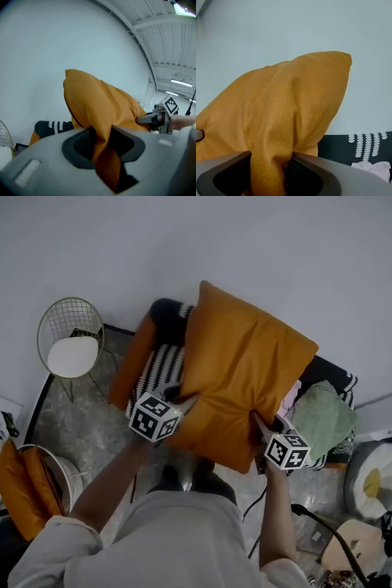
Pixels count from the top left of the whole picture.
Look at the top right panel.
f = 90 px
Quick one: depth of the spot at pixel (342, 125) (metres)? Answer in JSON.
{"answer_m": 0.790}
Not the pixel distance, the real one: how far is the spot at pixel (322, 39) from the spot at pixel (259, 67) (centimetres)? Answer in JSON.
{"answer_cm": 61.8}
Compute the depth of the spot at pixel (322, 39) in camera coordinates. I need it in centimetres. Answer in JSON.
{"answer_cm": 66.3}
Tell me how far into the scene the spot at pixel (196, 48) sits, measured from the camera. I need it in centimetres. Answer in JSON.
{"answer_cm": 94.4}
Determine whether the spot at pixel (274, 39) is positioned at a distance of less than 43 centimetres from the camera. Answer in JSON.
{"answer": false}
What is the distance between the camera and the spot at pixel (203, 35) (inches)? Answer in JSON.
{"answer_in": 38.4}
